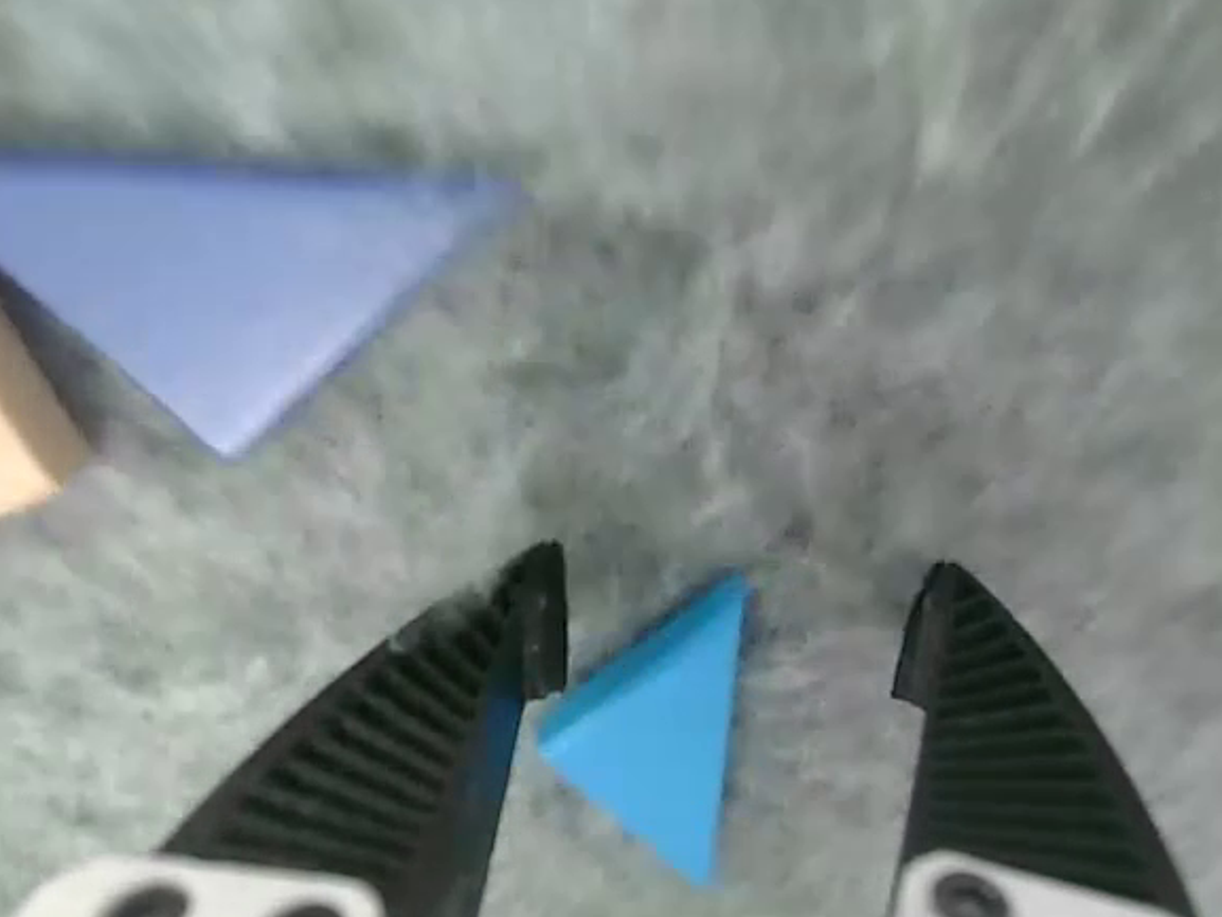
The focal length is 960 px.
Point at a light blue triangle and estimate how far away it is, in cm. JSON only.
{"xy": [638, 735], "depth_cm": 12.5}
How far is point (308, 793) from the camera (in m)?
0.086
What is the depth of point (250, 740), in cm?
13.8
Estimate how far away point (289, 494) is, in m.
0.122
